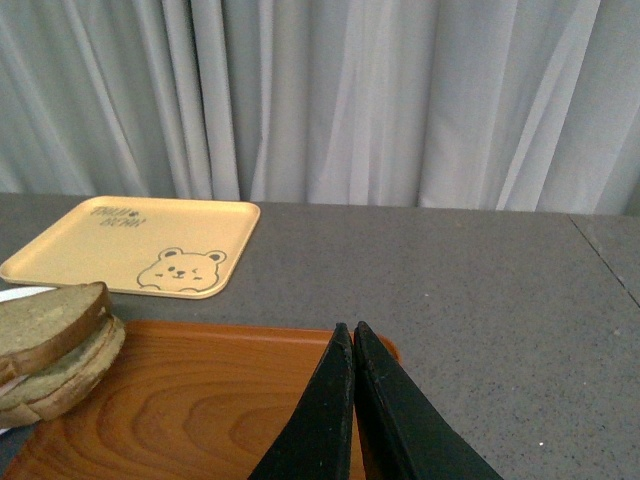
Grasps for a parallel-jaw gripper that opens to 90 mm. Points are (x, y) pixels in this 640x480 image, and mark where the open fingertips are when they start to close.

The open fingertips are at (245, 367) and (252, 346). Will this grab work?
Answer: No

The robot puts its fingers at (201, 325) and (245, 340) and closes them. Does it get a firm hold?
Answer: No

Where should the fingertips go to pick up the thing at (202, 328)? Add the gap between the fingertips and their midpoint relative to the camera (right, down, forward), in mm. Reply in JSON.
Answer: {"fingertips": [[223, 345], [235, 321]], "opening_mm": 36, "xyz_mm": [-97, 94, 423]}

